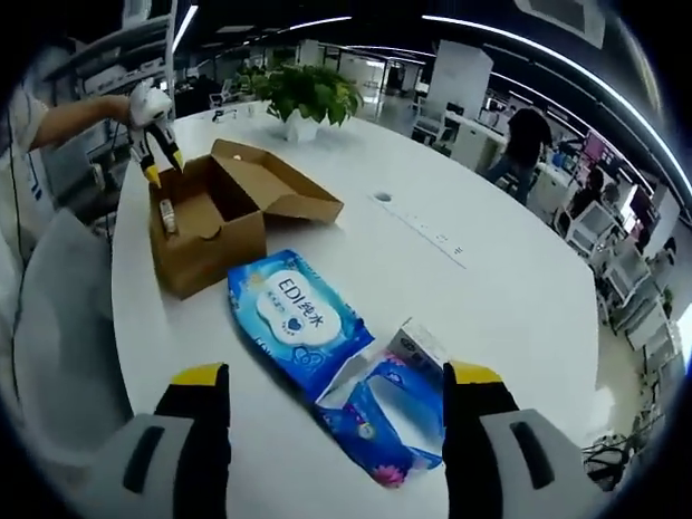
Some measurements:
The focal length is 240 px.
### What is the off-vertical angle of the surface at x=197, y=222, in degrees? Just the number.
90

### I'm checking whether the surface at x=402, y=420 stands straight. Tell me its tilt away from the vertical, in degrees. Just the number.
81

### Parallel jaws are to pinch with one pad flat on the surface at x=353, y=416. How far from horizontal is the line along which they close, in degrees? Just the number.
58

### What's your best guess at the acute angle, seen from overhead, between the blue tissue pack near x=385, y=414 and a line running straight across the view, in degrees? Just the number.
48

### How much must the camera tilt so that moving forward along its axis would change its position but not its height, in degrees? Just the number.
45

